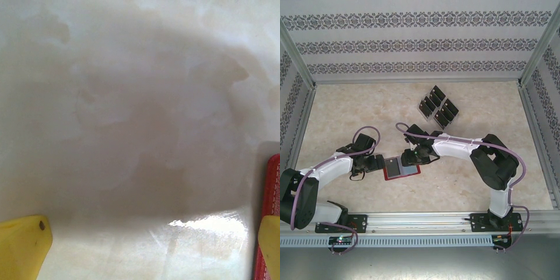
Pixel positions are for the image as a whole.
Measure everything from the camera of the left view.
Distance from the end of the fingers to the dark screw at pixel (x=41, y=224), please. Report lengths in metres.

About 0.044 metres.

